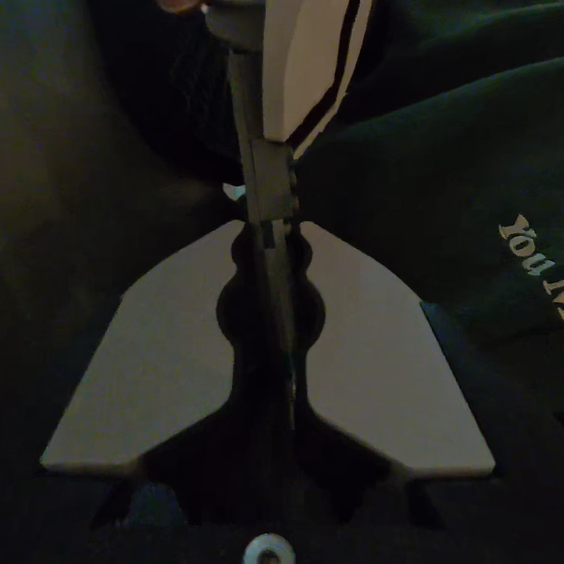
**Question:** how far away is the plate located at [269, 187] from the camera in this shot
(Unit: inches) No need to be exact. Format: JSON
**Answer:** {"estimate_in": 5}

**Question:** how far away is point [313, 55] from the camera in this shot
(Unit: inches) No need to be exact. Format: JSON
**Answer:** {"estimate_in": 4}

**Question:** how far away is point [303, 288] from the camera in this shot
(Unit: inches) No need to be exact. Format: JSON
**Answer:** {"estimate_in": 4}

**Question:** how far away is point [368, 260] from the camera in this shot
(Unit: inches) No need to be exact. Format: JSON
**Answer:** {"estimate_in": 4}

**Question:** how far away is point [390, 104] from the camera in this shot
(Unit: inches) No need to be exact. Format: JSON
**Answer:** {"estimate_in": 12}

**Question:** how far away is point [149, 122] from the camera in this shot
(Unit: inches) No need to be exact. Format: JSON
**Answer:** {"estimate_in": 8}

